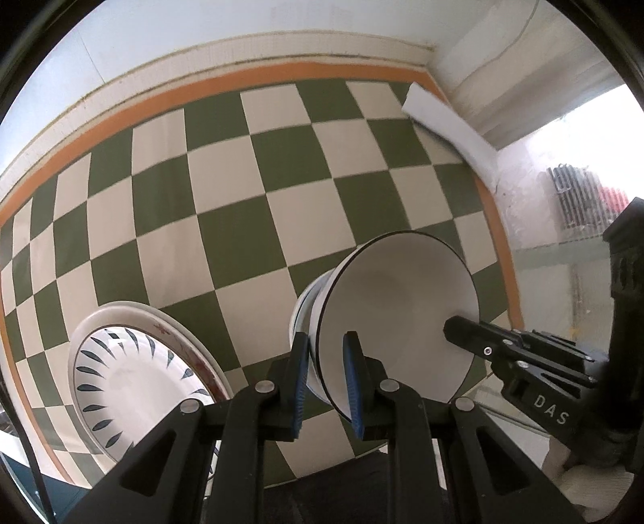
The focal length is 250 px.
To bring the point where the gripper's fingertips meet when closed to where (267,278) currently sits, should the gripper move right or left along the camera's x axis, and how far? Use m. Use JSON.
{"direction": "left", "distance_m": 0.050}

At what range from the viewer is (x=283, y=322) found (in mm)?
213

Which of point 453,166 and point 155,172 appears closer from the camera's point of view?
point 155,172

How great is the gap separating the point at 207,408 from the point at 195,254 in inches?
6.39

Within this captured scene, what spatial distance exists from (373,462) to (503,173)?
19.39 inches

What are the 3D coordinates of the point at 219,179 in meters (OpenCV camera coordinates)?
(-0.100, -0.087, 0.208)

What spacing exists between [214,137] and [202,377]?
0.223 meters

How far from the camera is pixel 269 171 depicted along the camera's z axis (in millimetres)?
220

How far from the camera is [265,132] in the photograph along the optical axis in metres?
0.222

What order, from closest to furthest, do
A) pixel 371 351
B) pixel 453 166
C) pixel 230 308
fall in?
pixel 371 351
pixel 230 308
pixel 453 166

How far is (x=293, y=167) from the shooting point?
0.741 ft

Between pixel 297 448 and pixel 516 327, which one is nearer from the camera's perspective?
pixel 297 448

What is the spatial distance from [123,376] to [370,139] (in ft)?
1.156

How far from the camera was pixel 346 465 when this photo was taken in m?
0.210

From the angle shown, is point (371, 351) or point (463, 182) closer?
point (371, 351)

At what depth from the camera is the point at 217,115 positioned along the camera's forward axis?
0.211m

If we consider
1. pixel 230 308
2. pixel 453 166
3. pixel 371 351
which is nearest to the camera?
pixel 371 351

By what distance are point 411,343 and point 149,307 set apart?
194 millimetres

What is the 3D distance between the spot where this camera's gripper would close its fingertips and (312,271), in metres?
0.099

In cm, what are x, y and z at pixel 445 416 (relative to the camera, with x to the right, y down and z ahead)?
(3.9, 4.7, 6.4)

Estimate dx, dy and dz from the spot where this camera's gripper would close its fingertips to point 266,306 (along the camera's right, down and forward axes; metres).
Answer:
(-0.050, -0.004, 0.080)

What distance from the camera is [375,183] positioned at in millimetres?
245

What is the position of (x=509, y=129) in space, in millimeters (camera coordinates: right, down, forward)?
(306, -235, 272)

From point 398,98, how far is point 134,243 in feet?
1.187

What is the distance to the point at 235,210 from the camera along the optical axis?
21.0 cm

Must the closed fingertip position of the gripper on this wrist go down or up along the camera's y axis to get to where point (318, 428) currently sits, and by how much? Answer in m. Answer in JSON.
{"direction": "down", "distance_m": 0.120}

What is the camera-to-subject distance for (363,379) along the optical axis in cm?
8.2
